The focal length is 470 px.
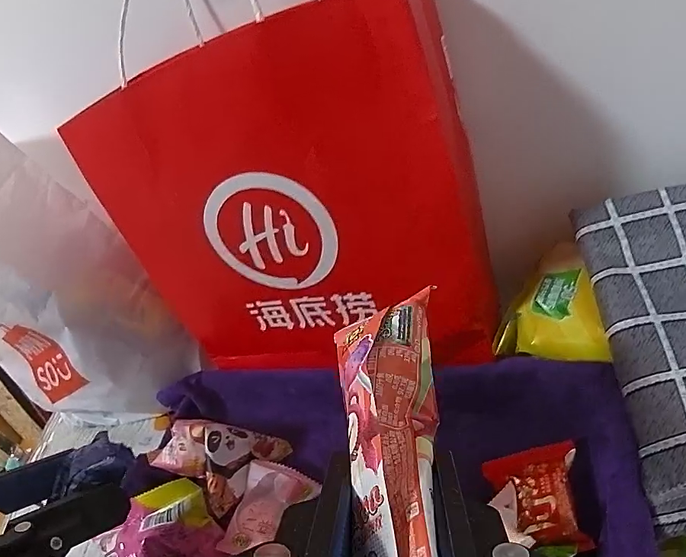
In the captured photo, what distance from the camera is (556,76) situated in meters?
0.276

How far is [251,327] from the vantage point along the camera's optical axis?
0.338 m

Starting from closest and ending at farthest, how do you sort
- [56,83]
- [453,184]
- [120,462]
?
[120,462] < [453,184] < [56,83]

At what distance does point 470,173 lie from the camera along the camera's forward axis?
293 mm

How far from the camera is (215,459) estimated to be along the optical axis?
0.286 metres

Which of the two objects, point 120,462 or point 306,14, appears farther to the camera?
point 306,14

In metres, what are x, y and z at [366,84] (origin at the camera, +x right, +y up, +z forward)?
(0.009, 0.092, 0.209)

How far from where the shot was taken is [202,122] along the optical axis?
9.26 inches

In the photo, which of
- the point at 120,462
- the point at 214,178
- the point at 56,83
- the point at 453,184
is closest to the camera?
the point at 120,462

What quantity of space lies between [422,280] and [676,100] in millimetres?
230

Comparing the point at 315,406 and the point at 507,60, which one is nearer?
the point at 507,60

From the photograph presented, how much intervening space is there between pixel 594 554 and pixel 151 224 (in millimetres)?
330

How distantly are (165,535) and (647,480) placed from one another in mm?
279

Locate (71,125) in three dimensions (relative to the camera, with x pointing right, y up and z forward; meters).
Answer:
(-0.171, 0.101, 0.250)

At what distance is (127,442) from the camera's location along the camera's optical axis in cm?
40.1

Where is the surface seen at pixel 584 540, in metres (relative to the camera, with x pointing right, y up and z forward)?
(0.126, -0.135, 0.194)

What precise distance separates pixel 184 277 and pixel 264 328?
0.225 feet

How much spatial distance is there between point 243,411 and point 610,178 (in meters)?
0.344

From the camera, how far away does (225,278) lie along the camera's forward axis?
309mm

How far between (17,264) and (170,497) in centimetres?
20.9

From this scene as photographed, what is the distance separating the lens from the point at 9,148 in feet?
0.991

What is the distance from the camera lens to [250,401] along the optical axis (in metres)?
0.367

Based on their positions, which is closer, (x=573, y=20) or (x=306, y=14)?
(x=306, y=14)
